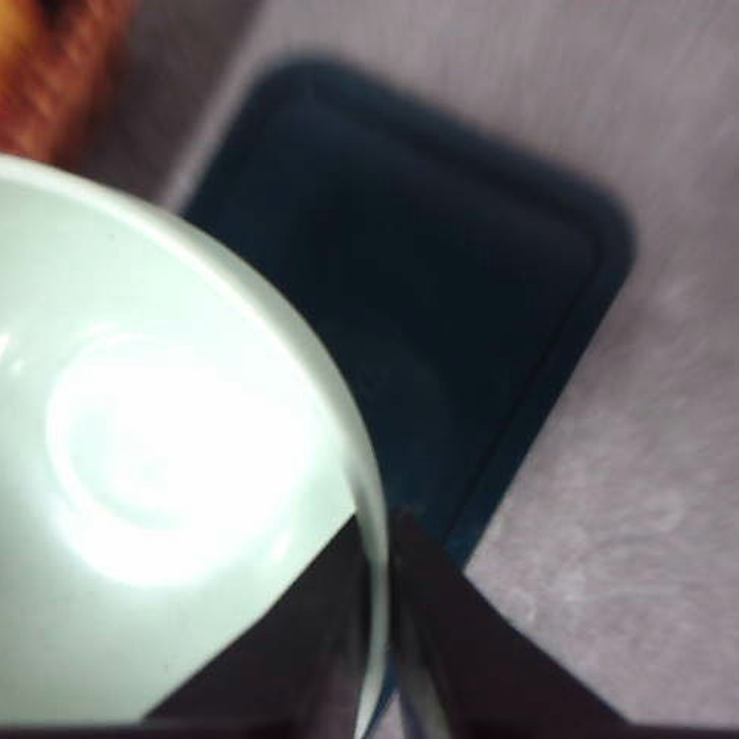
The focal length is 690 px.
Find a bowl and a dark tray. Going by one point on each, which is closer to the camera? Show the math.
Bowl: at (123, 447), depth ≈ 15.9 cm
Dark tray: at (454, 268), depth ≈ 25.2 cm
Comparison: 15.9 < 25.2
Closer to the camera: bowl
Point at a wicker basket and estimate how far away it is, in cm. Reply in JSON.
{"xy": [62, 91], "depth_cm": 24.5}
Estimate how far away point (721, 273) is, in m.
0.244
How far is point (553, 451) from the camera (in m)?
0.249
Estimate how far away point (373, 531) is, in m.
0.106
